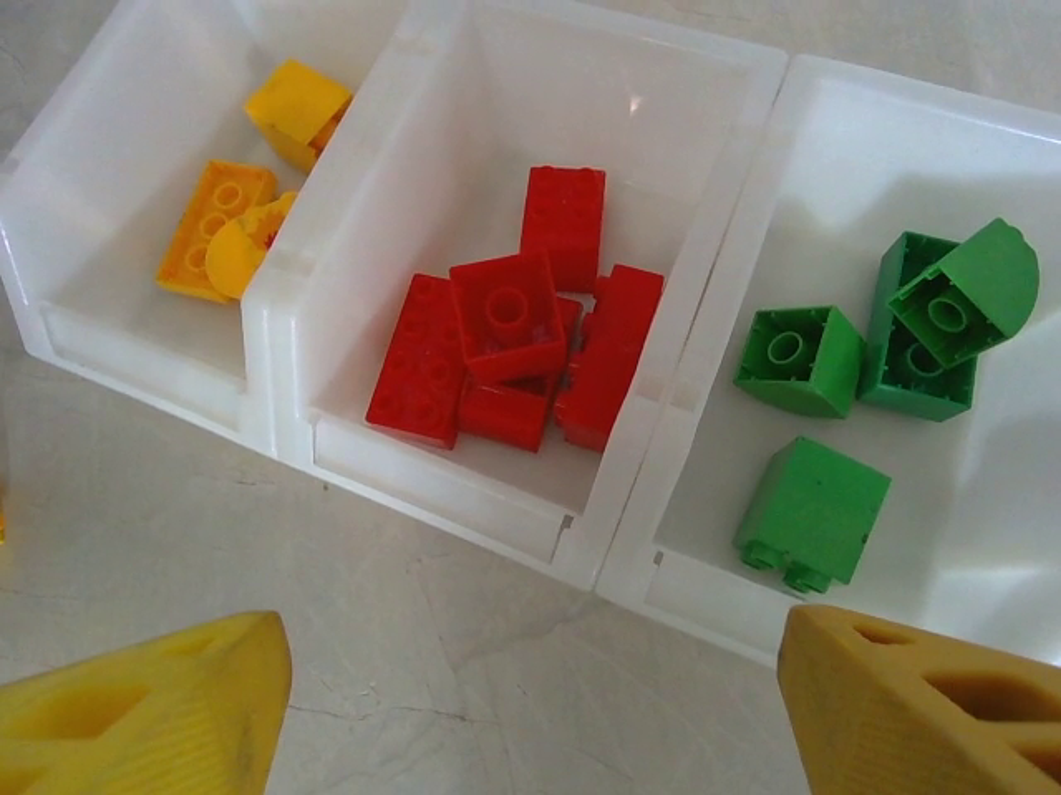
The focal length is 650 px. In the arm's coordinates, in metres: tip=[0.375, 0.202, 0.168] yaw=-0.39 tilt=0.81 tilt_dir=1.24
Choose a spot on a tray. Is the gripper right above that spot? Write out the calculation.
Tray: at (435, 474)
Spot straight below the gripper: (562, 638)
Offset right in the picture ~ -0.038 m
Offset up in the picture ~ 0.051 m
Picture right, in the arm's axes = (cos(yaw), sin(yaw)) = (cos(-0.39), sin(-0.39)) = (0.925, -0.380)
Picture up, in the arm's axes = (-sin(yaw), cos(yaw)) = (0.380, 0.925)
Move = offset right * picture right + offset up * picture up = -0.038 * (0.925, -0.380) + 0.051 * (0.380, 0.925) = (-0.016, 0.062) m
Target = tip + move = (0.375, 0.202) + (-0.016, 0.062) = (0.359, 0.264) m
Length of the move = sqrt((-0.016)**2 + 0.062**2) = 0.064 m
Lined up (within 0.02 m)? 0.064 >= 0.02, so no
